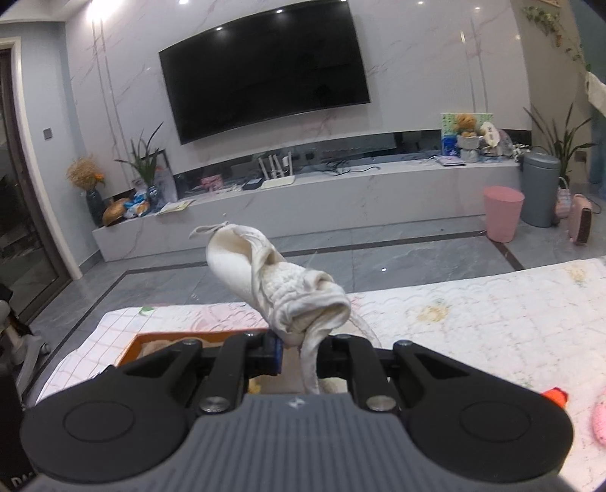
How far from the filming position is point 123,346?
439 millimetres

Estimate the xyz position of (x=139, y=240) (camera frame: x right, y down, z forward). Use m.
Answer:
(-1.178, -0.109, 1.859)

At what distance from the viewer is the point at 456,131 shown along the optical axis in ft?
4.60

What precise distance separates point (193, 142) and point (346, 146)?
3.279 ft

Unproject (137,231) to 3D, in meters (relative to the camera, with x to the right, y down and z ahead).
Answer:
(-1.172, -0.171, 1.819)

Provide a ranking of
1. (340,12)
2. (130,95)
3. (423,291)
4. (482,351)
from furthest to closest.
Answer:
(130,95), (340,12), (423,291), (482,351)

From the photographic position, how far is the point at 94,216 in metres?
1.85

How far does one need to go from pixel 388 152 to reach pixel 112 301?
1.91m

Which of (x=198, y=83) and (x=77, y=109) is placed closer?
(x=198, y=83)

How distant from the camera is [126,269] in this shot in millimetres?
1802

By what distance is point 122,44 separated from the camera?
1.34 meters

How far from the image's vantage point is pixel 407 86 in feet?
4.47

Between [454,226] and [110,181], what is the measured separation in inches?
98.65

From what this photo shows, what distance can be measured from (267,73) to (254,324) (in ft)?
4.77

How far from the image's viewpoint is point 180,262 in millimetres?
1693

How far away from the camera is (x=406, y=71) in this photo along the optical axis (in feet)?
4.32

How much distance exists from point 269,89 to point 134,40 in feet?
3.87

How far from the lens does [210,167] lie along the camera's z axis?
1808 millimetres

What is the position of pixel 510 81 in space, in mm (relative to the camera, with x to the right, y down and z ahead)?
(1353, -1111, 1180)

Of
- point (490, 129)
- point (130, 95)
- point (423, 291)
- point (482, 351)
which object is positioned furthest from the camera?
point (130, 95)

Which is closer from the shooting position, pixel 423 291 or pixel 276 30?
pixel 423 291

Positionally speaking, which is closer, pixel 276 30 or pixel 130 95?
pixel 276 30

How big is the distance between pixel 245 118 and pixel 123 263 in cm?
141.9
